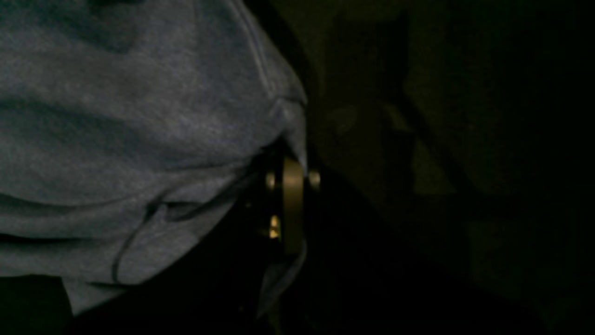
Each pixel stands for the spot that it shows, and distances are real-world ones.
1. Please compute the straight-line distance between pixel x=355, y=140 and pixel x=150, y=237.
It comes to 10.6 centimetres.
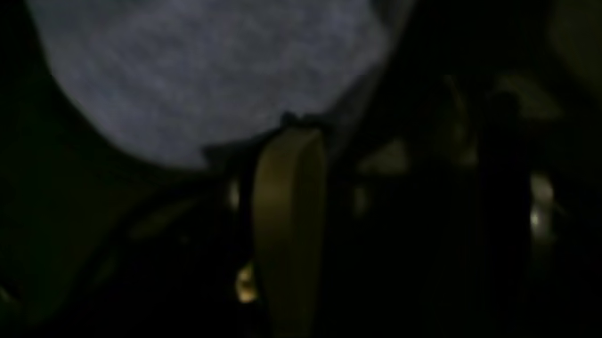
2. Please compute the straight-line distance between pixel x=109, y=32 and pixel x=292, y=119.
It comes to 5.0 centimetres.
